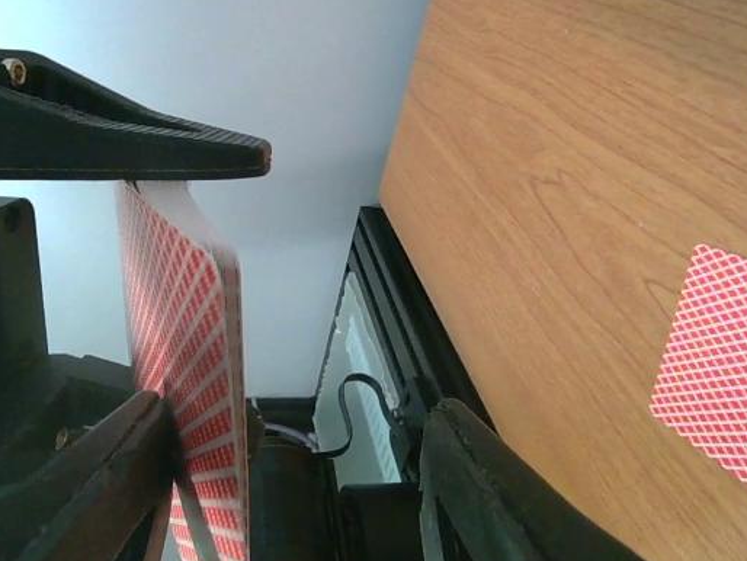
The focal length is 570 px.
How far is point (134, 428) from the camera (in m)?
0.076
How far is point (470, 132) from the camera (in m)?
0.342
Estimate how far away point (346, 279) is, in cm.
58.4
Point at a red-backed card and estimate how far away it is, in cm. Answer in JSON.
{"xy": [709, 385], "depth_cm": 17.8}
